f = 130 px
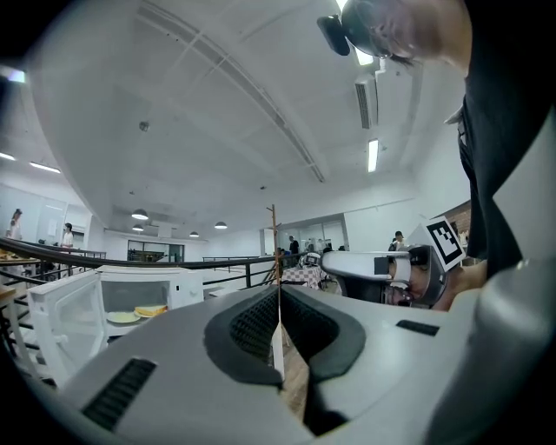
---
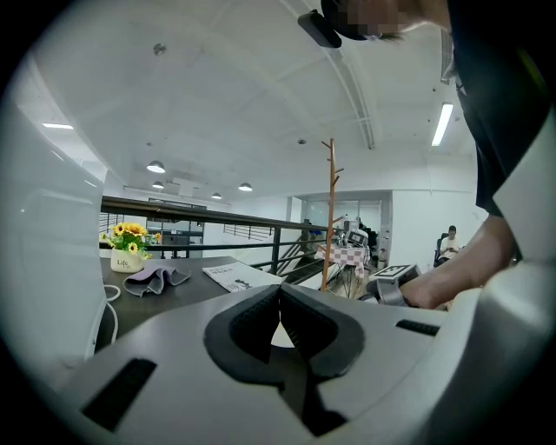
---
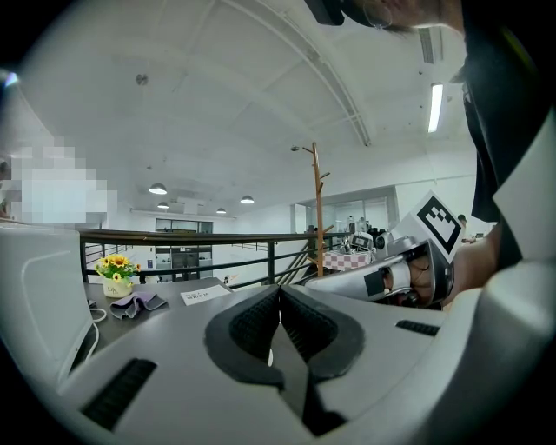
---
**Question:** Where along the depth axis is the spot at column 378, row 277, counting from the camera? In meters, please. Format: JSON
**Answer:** {"answer_m": 0.10}

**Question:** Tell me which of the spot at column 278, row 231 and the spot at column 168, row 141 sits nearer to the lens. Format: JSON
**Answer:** {"answer": "spot at column 168, row 141"}

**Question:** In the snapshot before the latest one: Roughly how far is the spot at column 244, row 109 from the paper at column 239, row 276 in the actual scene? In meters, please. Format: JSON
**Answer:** {"answer_m": 3.53}

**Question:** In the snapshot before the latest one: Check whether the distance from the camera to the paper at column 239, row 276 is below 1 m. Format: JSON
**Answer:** {"answer": true}

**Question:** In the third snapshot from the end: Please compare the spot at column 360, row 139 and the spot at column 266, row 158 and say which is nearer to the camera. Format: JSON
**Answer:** {"answer": "spot at column 360, row 139"}

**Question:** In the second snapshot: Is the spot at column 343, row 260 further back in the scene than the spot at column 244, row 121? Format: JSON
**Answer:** {"answer": false}

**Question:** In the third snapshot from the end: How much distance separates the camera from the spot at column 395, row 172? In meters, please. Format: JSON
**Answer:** {"answer_m": 3.24}

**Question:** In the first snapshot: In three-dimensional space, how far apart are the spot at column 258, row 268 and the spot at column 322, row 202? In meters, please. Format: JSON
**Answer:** {"answer_m": 3.04}

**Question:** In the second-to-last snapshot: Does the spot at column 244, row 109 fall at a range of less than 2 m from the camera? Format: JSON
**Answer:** {"answer": false}

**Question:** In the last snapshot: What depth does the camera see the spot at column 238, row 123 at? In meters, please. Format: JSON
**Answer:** {"answer_m": 2.64}

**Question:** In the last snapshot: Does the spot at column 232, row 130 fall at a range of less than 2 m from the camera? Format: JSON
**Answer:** {"answer": false}

